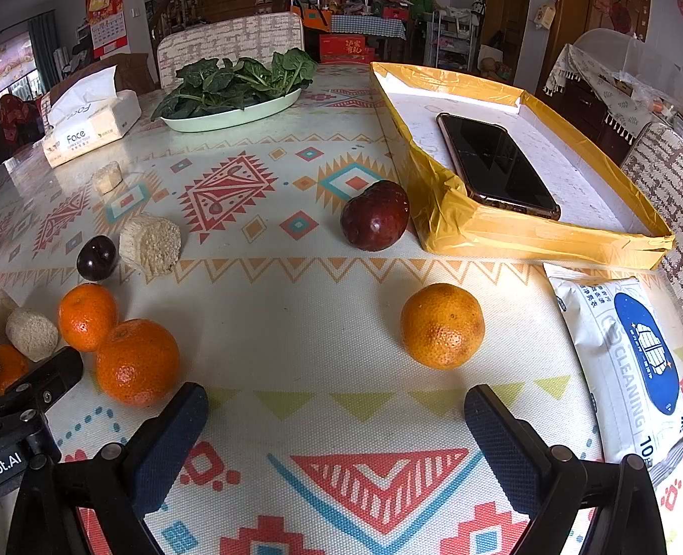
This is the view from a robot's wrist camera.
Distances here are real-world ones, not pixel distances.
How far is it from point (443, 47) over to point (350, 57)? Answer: 76.1in.
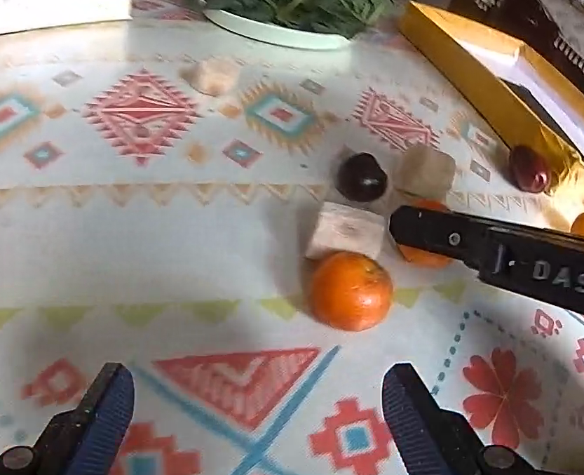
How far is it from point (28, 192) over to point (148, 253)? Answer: 3.0in.
